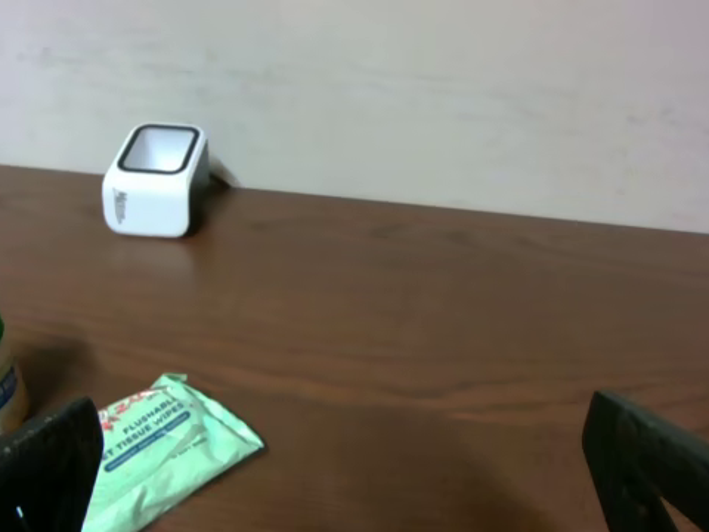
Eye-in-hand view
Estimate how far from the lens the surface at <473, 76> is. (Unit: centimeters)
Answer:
53.4 cm
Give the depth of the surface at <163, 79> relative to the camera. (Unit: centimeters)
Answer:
55.5 cm
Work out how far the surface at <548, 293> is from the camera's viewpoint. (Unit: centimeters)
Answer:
45.7 cm
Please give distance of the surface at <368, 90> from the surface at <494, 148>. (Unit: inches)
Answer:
6.4 in
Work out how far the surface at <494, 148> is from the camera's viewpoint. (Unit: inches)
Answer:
22.6 in
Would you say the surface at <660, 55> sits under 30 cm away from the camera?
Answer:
Nope
